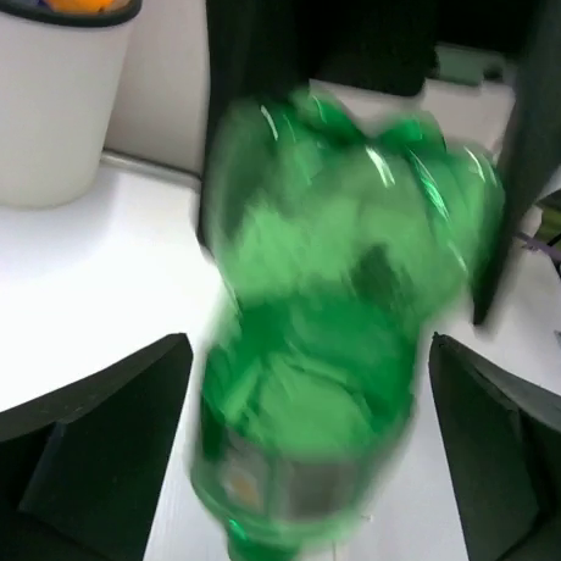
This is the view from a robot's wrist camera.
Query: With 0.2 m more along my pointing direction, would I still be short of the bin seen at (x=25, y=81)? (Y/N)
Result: Y
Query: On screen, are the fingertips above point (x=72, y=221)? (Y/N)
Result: N.
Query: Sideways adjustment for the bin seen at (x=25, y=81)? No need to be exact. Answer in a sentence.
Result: The horizontal offset in the image from the tool tip to the bin seen at (x=25, y=81) is 0.27 m left.
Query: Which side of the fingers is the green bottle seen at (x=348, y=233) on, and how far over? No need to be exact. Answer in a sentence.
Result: The horizontal offset in the image from the tool tip to the green bottle seen at (x=348, y=233) is 0.01 m right.
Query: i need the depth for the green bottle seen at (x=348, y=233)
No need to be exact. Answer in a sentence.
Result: The green bottle seen at (x=348, y=233) lies at roughly 0.09 m from the camera.
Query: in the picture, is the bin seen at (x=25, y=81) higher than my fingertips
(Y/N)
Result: Y.
